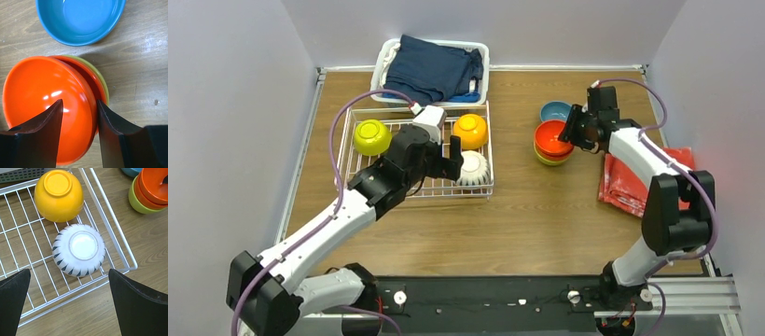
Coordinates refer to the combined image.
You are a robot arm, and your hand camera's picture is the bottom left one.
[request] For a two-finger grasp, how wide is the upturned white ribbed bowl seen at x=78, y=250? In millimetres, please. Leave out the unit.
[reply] 104
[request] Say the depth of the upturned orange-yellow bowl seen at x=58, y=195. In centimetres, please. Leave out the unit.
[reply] 25.5
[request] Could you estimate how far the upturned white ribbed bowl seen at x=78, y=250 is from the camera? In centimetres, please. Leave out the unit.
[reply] 25.1
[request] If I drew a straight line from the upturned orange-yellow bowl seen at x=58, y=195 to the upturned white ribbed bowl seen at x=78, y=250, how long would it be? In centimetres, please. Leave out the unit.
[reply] 10.8
